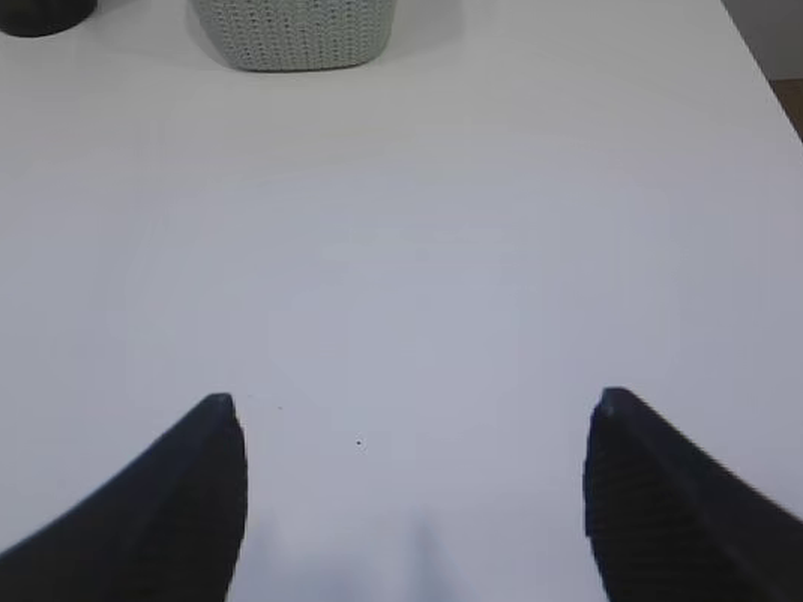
does the gripper's pointing line pass within 2.1 centimetres of the basket at column 330, row 23
Answer in JSON.
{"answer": false}
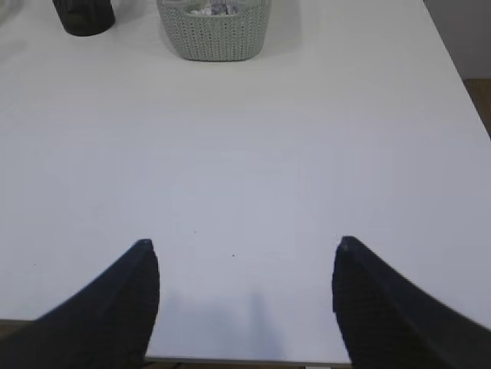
does the gripper's pointing line pass within 1 centimetre of the basket at column 232, row 38
Answer in JSON.
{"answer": false}
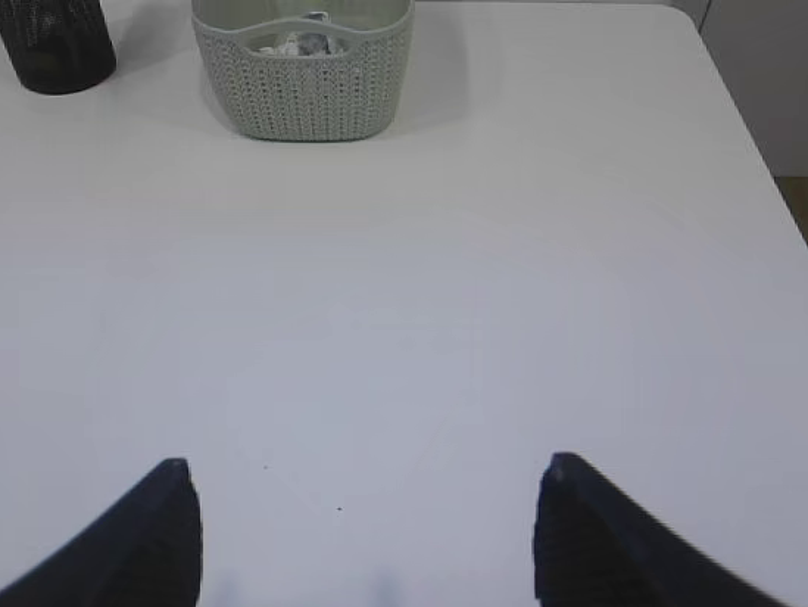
does the gripper's pointing line pass within 2.6 centimetres of the basket at column 336, row 96
Answer in JSON.
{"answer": true}
